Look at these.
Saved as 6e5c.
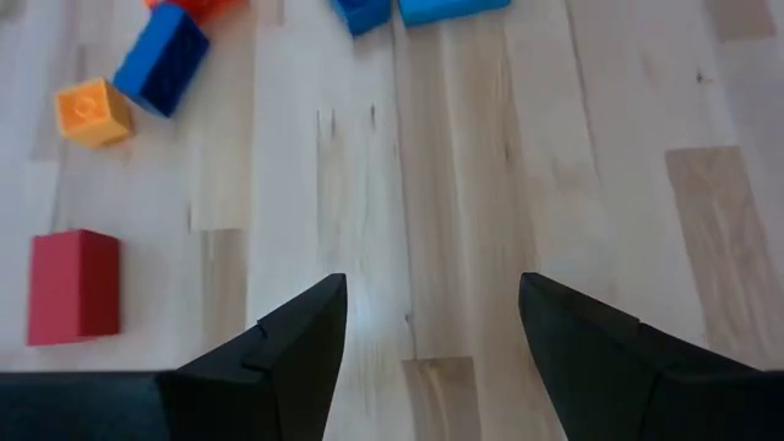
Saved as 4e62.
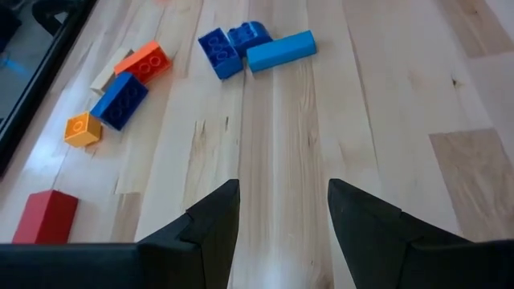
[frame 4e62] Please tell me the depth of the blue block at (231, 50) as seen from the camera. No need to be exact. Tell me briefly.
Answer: About 30 cm from the camera.
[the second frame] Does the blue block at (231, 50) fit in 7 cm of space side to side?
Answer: yes
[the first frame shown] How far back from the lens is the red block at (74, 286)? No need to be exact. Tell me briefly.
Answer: Close to 21 cm.
